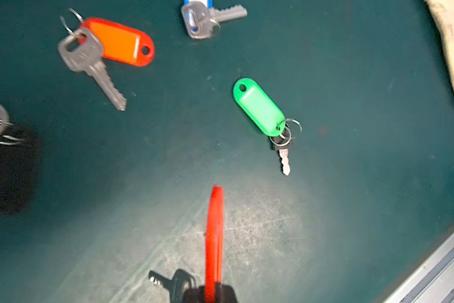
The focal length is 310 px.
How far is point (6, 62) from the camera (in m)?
0.177
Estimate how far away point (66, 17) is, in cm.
19.0
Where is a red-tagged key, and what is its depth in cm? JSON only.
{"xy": [127, 43], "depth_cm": 19.7}
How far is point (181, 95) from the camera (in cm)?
21.1
